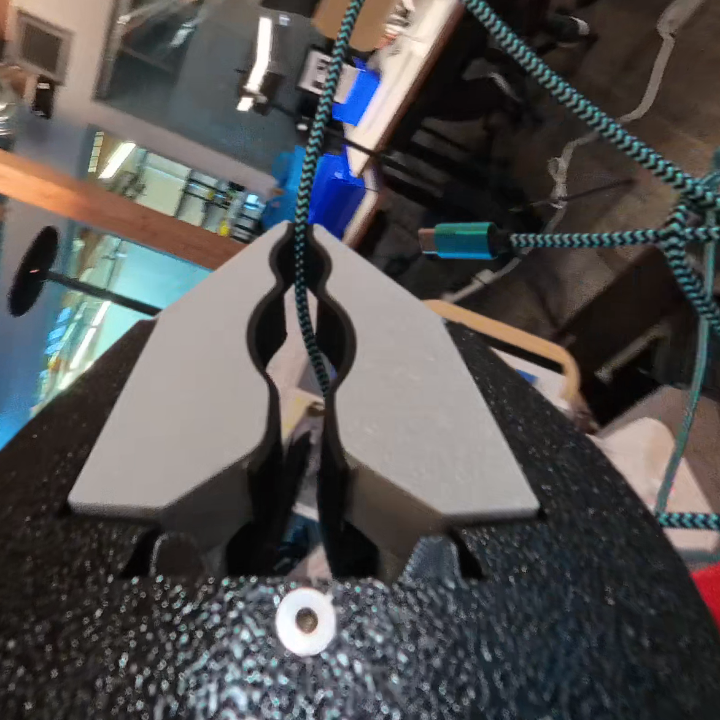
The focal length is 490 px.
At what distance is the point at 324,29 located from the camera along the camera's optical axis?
1405 mm

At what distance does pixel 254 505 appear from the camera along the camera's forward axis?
3.02 inches

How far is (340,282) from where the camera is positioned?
10.6 centimetres

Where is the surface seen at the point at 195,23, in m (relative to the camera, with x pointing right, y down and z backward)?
(-1.226, -2.482, -3.166)

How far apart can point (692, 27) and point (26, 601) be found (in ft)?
7.86

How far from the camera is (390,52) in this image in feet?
6.09

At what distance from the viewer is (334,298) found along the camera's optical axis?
0.332 ft

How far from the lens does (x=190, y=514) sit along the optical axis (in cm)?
6.7

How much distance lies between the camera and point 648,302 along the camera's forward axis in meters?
0.77

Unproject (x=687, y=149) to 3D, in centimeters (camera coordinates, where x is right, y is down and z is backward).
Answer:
(103.8, -69.6, -164.9)

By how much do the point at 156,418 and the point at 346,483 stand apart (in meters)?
0.03

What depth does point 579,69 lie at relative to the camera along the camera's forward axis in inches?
87.00

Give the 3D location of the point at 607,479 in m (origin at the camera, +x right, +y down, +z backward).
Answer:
(0.033, 0.015, -0.076)

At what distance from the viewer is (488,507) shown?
7.1 centimetres
